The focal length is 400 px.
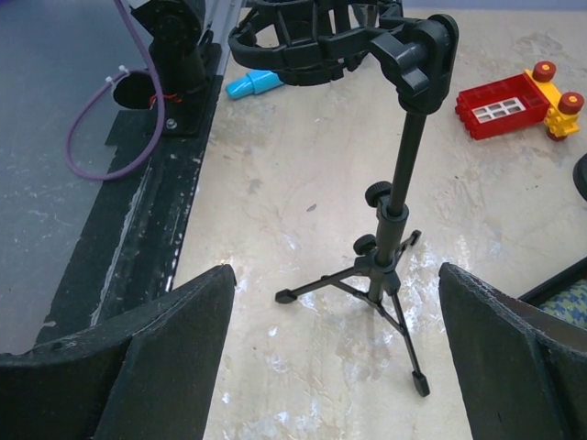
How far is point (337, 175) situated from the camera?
0.488 metres

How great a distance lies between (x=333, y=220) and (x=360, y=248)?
120 millimetres

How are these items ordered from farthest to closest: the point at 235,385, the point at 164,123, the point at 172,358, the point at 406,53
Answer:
the point at 164,123
the point at 235,385
the point at 406,53
the point at 172,358

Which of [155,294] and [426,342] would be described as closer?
[426,342]

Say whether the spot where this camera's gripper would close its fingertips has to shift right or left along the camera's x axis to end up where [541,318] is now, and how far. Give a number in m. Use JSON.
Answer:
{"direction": "right", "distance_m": 0.043}

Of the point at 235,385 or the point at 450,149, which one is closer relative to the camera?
the point at 235,385

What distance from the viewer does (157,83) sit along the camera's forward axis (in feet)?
1.781

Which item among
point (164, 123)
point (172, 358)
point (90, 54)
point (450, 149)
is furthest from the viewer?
point (90, 54)

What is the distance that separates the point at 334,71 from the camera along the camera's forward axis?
0.196 m

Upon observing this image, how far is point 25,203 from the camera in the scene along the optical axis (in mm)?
494

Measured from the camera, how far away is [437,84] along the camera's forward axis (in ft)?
0.540

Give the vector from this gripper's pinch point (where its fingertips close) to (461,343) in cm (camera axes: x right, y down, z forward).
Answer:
(3.7, 1.0, -3.0)

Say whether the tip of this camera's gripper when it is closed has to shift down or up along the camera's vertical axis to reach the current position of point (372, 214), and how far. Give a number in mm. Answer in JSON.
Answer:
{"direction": "up", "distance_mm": 35}

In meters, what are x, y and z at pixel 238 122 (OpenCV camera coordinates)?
(-0.072, -0.133, 0.555)

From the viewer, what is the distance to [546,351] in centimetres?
7.0

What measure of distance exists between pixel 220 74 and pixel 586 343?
616 mm

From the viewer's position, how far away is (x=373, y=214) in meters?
0.452

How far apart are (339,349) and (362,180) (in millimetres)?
207

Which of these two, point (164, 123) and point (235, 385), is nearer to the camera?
point (235, 385)

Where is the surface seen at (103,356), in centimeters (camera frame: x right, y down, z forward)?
(-3.2, 2.3, 7.0)

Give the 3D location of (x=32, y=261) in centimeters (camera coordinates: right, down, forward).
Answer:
(-27.2, 4.4, 44.8)

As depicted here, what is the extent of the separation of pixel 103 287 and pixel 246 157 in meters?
0.220

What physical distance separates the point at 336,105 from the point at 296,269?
0.850 feet

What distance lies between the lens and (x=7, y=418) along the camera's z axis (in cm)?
5.4

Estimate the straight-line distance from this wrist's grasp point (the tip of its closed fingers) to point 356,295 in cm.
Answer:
24.3

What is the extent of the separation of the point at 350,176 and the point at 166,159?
0.232 metres

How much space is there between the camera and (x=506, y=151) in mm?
488
